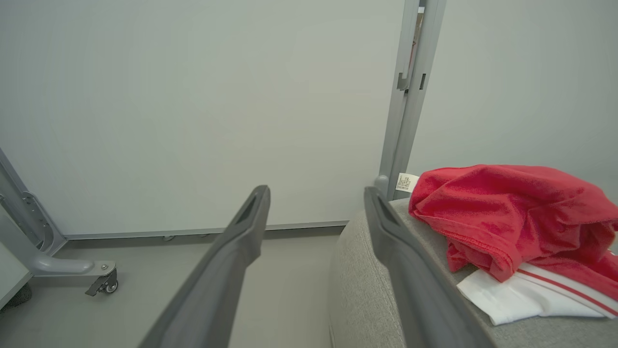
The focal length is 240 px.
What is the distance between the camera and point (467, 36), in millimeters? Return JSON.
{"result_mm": 498}
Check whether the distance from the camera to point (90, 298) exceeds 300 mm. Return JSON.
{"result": true}
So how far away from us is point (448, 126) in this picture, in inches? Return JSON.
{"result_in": 23.7}
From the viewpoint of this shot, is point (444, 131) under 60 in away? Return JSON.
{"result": true}
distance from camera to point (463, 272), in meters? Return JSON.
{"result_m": 0.251}
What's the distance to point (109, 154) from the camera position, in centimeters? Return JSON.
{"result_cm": 57.0}
